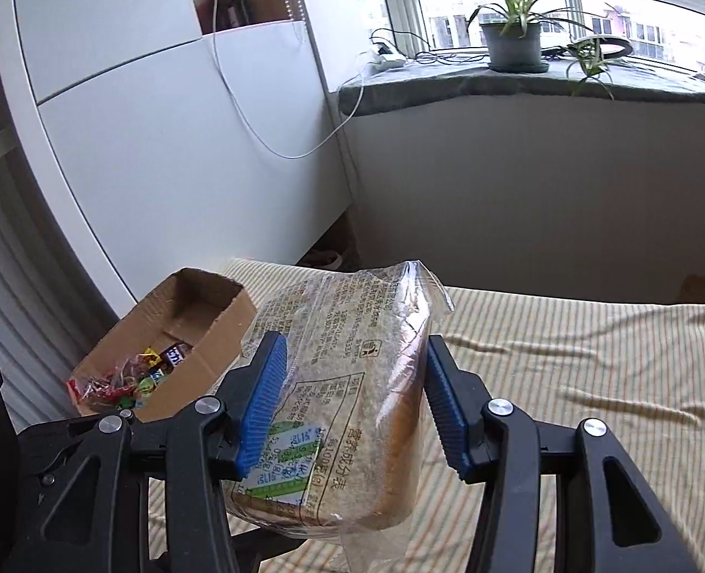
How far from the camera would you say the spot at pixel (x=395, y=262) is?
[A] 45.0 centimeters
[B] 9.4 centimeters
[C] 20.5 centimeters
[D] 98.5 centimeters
[D]
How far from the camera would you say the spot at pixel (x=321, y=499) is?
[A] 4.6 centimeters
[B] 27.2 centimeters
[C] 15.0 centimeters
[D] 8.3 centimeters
[D]
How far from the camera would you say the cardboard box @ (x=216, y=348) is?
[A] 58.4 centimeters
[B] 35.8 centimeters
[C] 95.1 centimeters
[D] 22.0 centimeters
[B]
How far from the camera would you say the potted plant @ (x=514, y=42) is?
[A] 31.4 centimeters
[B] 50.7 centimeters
[B]
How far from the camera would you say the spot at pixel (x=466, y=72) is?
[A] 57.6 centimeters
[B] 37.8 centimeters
[A]
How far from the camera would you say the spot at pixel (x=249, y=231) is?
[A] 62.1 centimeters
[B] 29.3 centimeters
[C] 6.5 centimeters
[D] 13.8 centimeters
[A]
